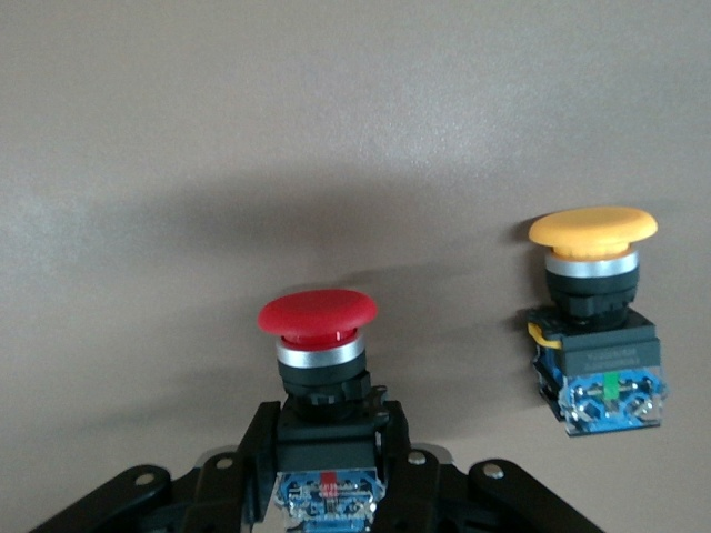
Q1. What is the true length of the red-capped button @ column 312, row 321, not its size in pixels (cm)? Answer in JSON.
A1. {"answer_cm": 3.8}

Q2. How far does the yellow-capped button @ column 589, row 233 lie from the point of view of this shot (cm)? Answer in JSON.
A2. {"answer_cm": 13.7}

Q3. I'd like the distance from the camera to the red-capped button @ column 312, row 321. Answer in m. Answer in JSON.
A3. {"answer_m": 0.135}

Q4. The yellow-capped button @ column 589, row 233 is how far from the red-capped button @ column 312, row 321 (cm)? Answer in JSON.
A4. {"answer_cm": 9.2}

